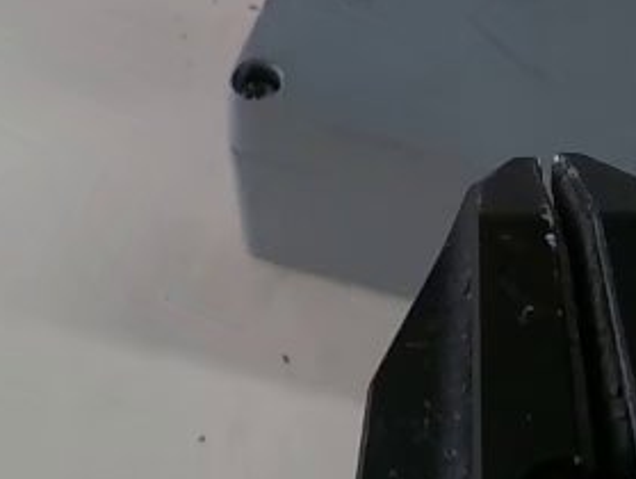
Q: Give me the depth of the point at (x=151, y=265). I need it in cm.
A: 19.2 centimeters
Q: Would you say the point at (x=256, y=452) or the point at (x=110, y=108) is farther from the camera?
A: the point at (x=110, y=108)
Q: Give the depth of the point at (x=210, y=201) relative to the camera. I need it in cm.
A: 19.9 centimeters
